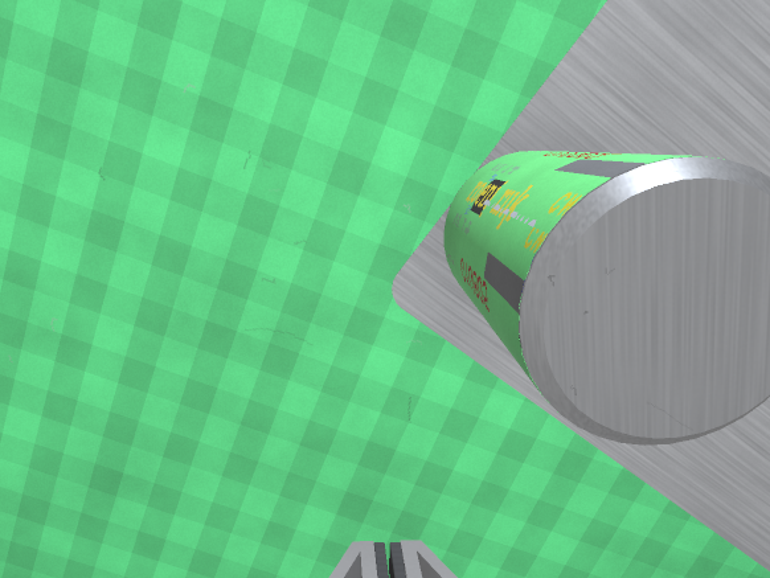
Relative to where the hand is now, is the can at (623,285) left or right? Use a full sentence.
For alignment with the can at (623,285), the direction of travel is right.
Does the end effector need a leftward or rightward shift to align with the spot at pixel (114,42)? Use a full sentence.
The lateral correction needed for the spot at pixel (114,42) is to the left.
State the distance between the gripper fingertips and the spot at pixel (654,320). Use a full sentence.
The gap between the jaw tips and the spot at pixel (654,320) is about 76 millimetres.
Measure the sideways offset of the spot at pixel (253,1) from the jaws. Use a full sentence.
The side offset from the fingertips to the spot at pixel (253,1) works out to 41 millimetres to the left.
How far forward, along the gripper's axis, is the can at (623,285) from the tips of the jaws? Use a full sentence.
Counting only the direction the gripper points, the can at (623,285) is ahead of the jaw tips by 17 millimetres.
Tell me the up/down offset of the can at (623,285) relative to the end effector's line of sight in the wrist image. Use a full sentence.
In the wrist camera image, the vertical offset of the can at (623,285) from the gripper's pointing line is 54 millimetres up.
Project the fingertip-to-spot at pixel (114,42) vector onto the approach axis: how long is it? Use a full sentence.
Along where the gripper points, the separation between its tips and the spot at pixel (114,42) is 145 millimetres.
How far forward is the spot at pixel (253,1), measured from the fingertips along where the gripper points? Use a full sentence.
Depth-wise, along the approach, the spot at pixel (253,1) lies in front of the fingers by 143 millimetres.
